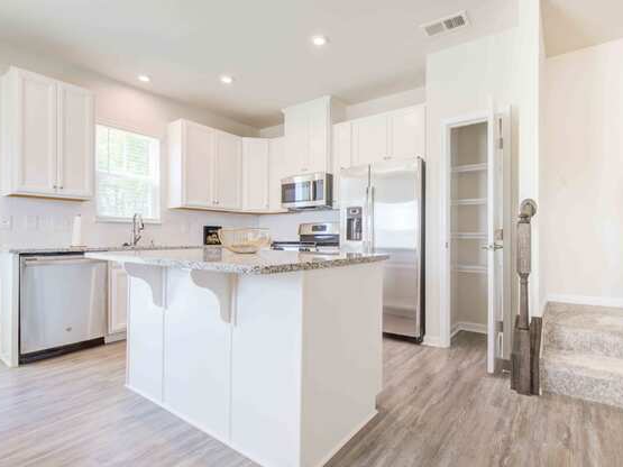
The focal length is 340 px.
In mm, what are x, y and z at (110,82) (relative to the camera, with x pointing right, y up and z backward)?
(-2155, 1622, -3720)

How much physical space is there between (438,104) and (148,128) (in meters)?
3.22

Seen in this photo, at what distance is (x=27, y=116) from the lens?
295 cm

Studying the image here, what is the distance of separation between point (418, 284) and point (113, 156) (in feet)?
11.4

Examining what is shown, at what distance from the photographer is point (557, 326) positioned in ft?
7.97

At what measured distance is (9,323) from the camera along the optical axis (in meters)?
2.68

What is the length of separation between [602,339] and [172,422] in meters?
2.76

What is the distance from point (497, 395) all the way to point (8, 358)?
11.6 ft

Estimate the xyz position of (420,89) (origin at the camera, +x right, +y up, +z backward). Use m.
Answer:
(1.25, 1.66, -3.88)

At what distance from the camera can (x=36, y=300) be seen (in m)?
2.75

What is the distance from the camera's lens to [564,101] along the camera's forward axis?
3.17m

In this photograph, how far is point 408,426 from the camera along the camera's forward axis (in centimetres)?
175

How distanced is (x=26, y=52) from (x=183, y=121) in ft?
4.77

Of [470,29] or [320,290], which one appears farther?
[470,29]

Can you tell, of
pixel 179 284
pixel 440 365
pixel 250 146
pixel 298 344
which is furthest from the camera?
pixel 250 146

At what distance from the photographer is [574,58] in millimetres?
3130

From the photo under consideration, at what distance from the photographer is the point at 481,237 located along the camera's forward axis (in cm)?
343

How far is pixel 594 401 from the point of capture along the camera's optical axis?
199cm

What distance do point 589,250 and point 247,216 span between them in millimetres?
4171

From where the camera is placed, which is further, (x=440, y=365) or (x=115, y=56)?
(x=115, y=56)

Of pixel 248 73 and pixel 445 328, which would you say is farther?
pixel 248 73

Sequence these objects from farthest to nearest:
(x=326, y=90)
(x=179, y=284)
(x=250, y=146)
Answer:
(x=250, y=146), (x=326, y=90), (x=179, y=284)

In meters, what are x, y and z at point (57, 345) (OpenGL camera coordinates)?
(-2.08, -0.92, -2.86)
